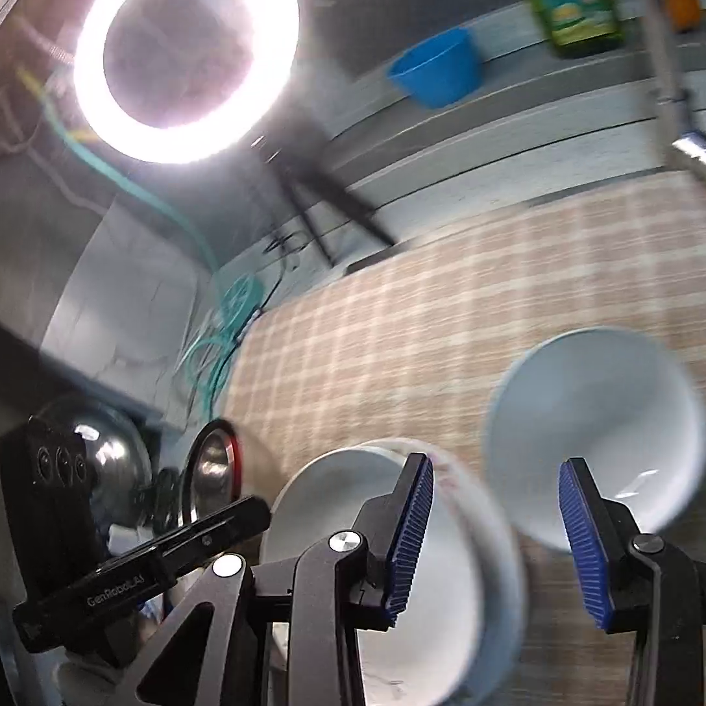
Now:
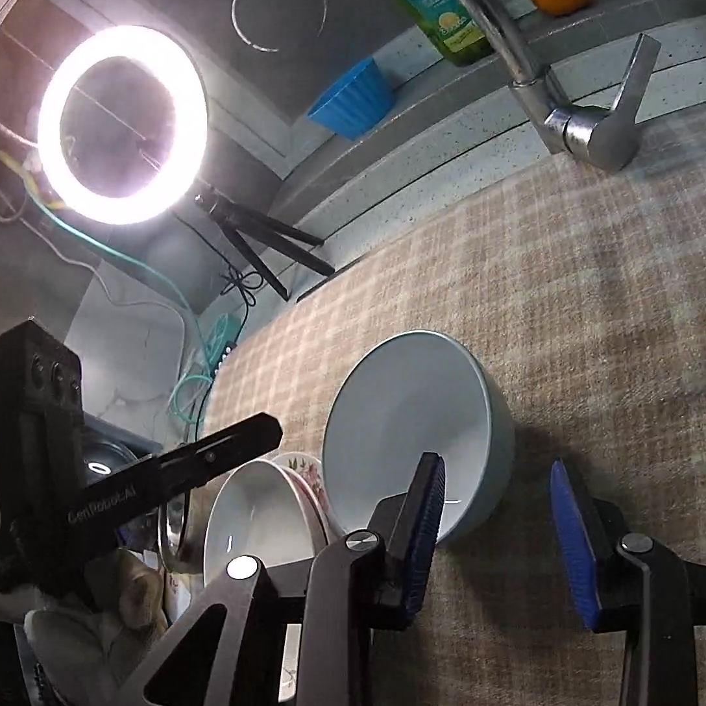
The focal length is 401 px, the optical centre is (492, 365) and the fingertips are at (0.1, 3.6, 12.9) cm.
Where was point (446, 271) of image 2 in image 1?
[569, 265]
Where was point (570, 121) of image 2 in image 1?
out of view
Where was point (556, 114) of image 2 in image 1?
[692, 139]
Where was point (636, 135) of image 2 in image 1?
out of view
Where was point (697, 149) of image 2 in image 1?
out of view
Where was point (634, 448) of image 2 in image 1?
out of view
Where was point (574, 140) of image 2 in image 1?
out of view
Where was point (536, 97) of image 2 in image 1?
[678, 117]
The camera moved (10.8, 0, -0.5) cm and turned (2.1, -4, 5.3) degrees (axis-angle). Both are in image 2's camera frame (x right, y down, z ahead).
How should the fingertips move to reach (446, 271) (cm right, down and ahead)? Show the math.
In image 1: (569, 265)
Lens distortion: small
Without the rotation = (569, 265) rotated by (-2.1, 4, -5.3) degrees = (589, 271)
Disparity in x = 589 - 446 = 143 px
Pixels from centre = 589 - 492 = 97 px
Depth = (focal length × move right - pixels from centre × move ahead) / disparity = (401 × 10.8 - 97 × (-0.5)) / 143 = (4330.8 - (-48.5)) / 143 = 4379.3 / 143 = 30.6 cm
Right of the camera = (x - centre x) × depth / focal length = (446 - 492) × 30.6 / 401 = -3.5 cm
Down from the camera = (y - centre y) × depth / focal length = (271 - 365) × 30.6 / 401 = -7.2 cm
Offset = (right, down, depth) - fingertips = (-3.5, -7.2, 30.6) - (0.1, 3.6, 12.9) = (-3.6, -10.8, 17.7) cm
Between the fingers? no
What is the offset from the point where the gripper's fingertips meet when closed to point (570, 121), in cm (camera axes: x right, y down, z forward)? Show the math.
In image 1: out of view, so can't triangulate
Estimated depth ≈ 23.5 cm
Right of the camera ≈ 5.4 cm
Down from the camera ≈ -16.7 cm
Offset = (right, down, depth) - fingertips = (5.4, -16.7, 23.5) - (0.1, 3.6, 12.9) = (5.3, -20.3, 10.6) cm
Between the fingers? no
